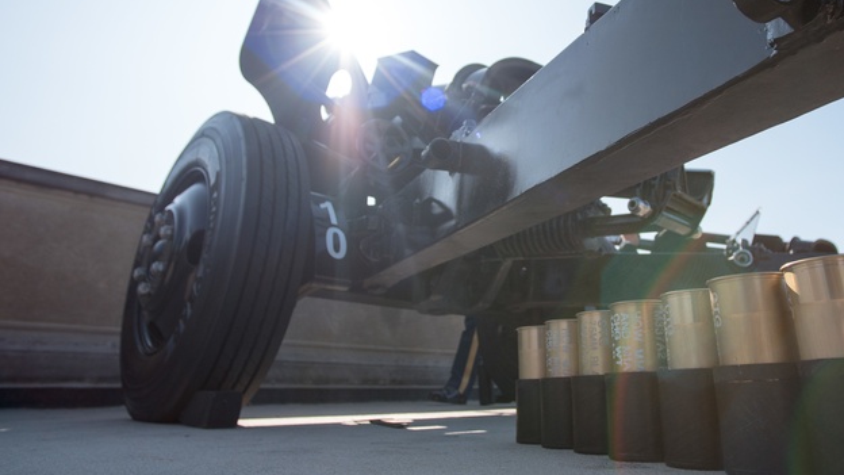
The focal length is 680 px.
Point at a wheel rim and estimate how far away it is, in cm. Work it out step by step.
Location: (169, 261)
Edges: (145, 353), (195, 171)
Span in the image = sqrt((195 - 145)**2 + (353 - 171)**2) = 189 px
Real span ~ 58.7 cm
Distance from the camera = focal length * real span / span in the image = 680 * 58.7 / 189 = 211.2 cm
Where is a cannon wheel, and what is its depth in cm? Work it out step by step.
Location: (215, 269)
Edges: (164, 421), (267, 123)
Span in the image = sqrt((267 - 164)**2 + (421 - 123)**2) = 315 px
Real span ~ 90.8 cm
Distance from the camera = focal length * real span / span in the image = 680 * 90.8 / 315 = 196.0 cm
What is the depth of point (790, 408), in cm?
105.7
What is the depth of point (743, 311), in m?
1.11
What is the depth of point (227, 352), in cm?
186.9
